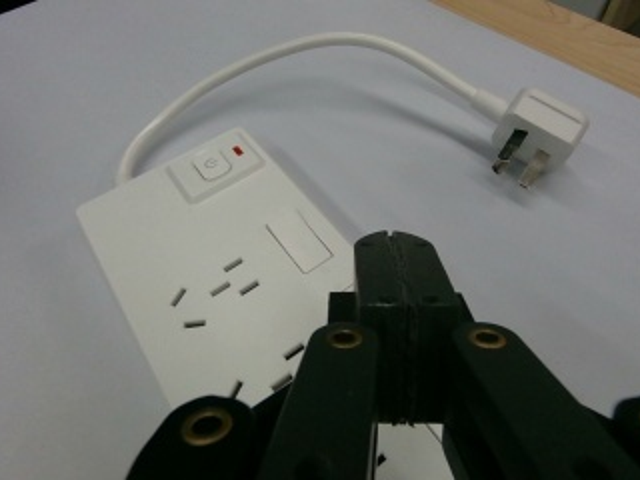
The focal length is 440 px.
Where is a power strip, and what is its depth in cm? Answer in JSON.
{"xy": [225, 257], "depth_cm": 17.2}
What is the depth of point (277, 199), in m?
0.188
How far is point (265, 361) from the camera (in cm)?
14.8
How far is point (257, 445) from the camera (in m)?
0.057
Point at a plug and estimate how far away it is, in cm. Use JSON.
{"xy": [543, 125], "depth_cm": 19.5}
